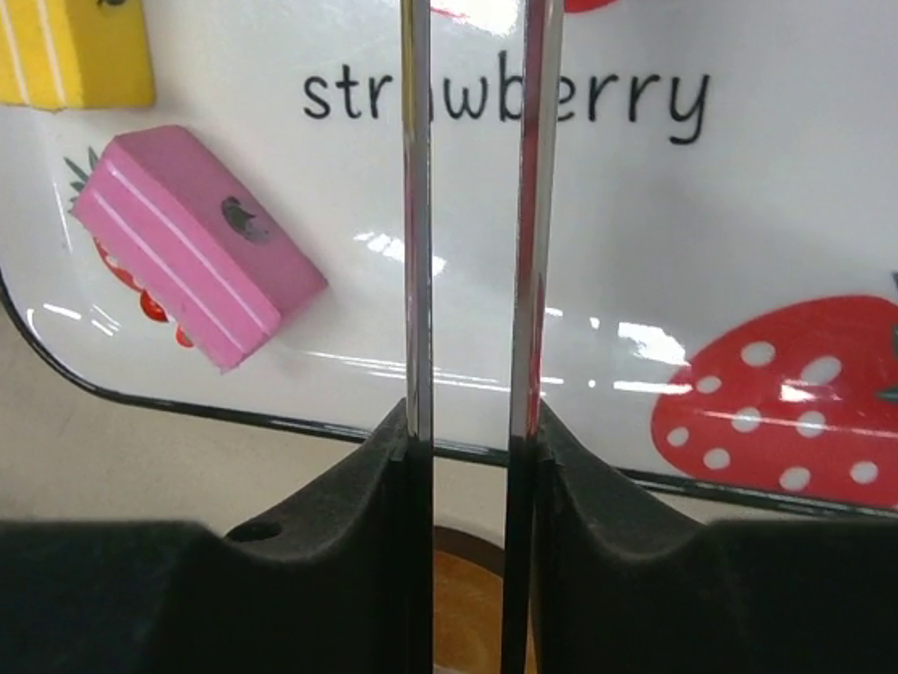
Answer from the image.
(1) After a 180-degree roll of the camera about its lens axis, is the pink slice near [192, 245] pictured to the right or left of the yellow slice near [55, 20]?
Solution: left
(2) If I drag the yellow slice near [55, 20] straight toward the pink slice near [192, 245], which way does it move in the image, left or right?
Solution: right
